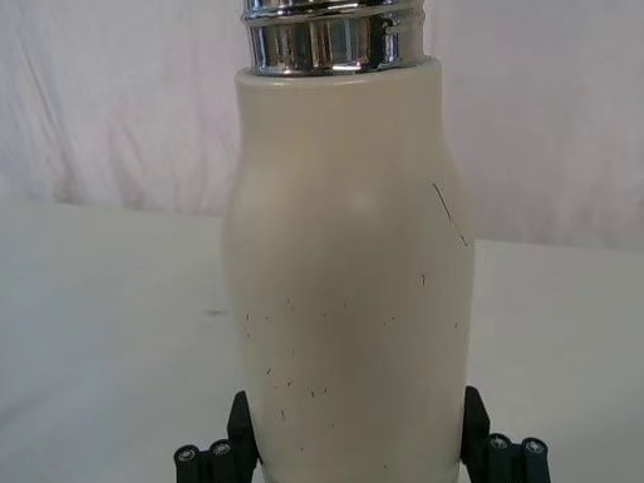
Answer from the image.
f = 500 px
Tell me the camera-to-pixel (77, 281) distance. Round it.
About 48 cm.
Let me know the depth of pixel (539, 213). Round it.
About 48 cm.
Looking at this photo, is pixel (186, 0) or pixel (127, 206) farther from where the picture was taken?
Pixel (127, 206).
